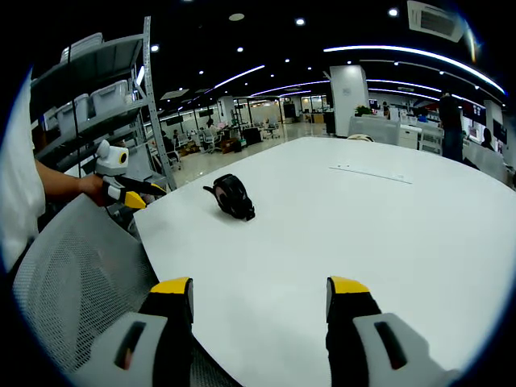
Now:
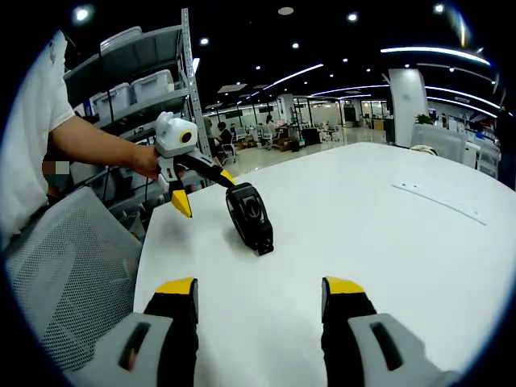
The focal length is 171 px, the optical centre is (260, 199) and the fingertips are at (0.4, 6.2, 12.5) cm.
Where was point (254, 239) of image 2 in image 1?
[241, 212]
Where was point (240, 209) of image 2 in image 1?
[230, 190]
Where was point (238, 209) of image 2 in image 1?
[228, 191]
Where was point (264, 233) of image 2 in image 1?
[247, 205]
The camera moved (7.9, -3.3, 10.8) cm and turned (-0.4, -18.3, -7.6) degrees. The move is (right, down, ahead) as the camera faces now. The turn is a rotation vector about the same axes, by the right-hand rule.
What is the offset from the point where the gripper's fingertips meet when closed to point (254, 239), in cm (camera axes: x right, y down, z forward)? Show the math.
Match in image 1: (241, 212)
Lens distortion: small
Corrected for the turn = (241, 212) rotated by (0.4, 18.3, 7.6) degrees = (295, 212)
Disparity in x = 295 - 254 = 41 px
Pixels from centre = 295 - 260 = 35 px
Depth = (focal length · move right - pixels from centre · move ahead) / disparity = (171 · 7.9 - 35 · 10.8) / 41 = (1350.9 - 378) / 41 = 972.9 / 41 = 23.7 cm
Right of the camera = (x - centre x) · depth / focal length = (254 - 260) · 23.7 / 171 = -0.8 cm
Down from the camera = (y - centre y) · depth / focal length = (239 - 199) · 23.7 / 171 = 5.5 cm
From the fingertips = (right, down, depth) - fingertips = (-0.8, 5.5, 23.7) - (0.4, 6.2, 12.5) = (-1.2, -0.7, 11.2) cm
Between the fingers? no
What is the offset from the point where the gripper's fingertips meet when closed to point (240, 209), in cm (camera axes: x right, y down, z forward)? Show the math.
Match in image 1: (230, 190)
Lens distortion: small
Corrected for the turn = (230, 190) rotated by (0.4, 18.3, 7.6) degrees = (286, 189)
Disparity in x = 286 - 240 = 46 px
Pixels from centre = 286 - 260 = 26 px
Depth = (focal length · move right - pixels from centre · move ahead) / disparity = (171 · 7.9 - 26 · 10.8) / 46 = (1350.9 - 280.8) / 46 = 1070.1 / 46 = 23.3 cm
Right of the camera = (x - centre x) · depth / focal length = (240 - 260) · 23.3 / 171 = -2.7 cm
Down from the camera = (y - centre y) · depth / focal length = (209 - 199) · 23.3 / 171 = 1.4 cm
From the fingertips = (right, down, depth) - fingertips = (-2.7, 1.4, 23.3) - (0.4, 6.2, 12.5) = (-3.1, -4.8, 10.8) cm
Between the fingers? no
